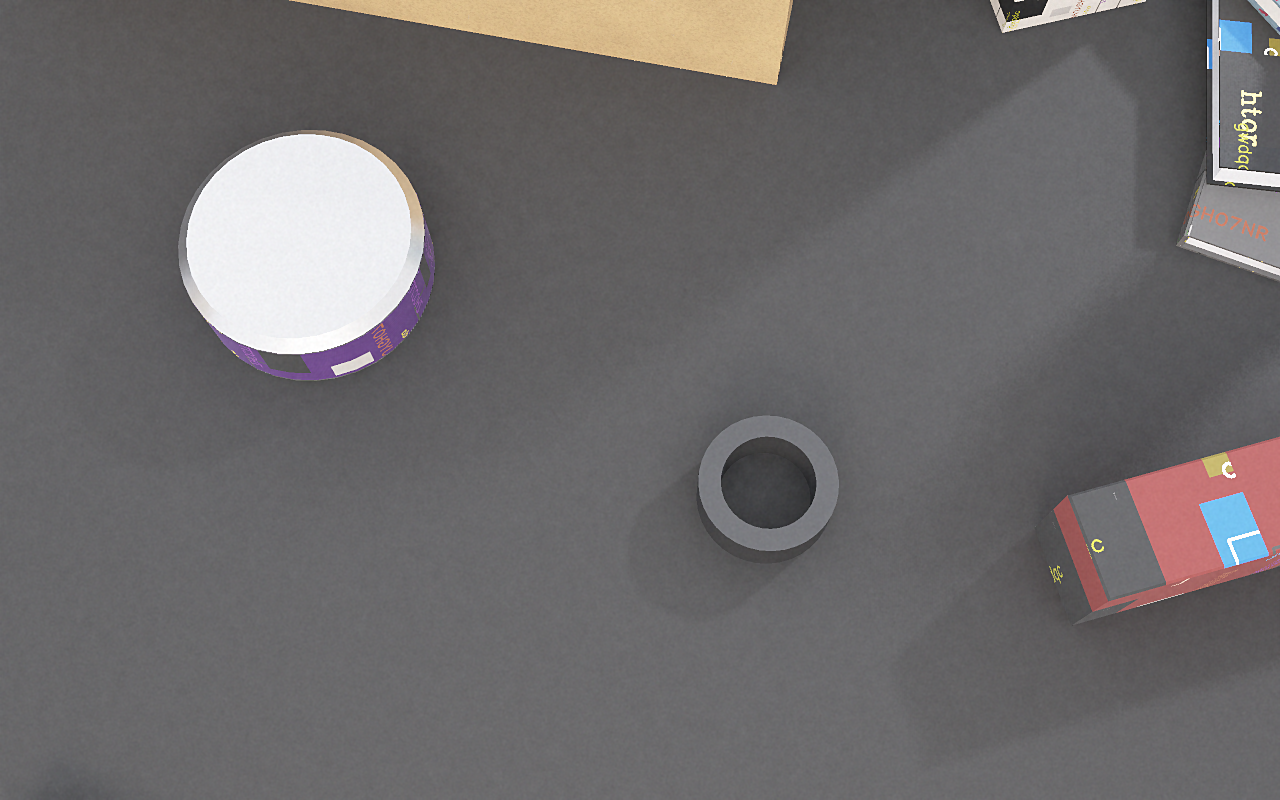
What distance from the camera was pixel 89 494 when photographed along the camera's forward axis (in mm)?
513

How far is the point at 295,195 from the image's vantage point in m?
0.511

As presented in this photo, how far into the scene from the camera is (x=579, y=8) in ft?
1.778

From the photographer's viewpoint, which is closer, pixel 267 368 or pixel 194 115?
pixel 267 368

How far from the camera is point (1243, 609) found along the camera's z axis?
0.498m

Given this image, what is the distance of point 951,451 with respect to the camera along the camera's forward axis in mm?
517

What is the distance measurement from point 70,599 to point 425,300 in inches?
6.22

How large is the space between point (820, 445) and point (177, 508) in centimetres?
22.3

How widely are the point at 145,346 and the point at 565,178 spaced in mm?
164

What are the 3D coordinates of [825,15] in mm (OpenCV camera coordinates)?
(72, -149, 574)

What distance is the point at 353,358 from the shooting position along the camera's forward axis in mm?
511

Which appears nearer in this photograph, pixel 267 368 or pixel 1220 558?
pixel 1220 558

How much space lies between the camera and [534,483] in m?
0.514

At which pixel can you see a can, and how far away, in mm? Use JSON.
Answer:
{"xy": [307, 254], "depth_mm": 504}

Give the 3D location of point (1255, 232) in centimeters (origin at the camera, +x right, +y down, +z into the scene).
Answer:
(22.2, -6.0, 53.3)

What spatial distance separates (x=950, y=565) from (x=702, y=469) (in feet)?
0.300

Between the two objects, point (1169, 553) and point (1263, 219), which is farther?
point (1263, 219)

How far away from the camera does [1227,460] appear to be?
0.470m
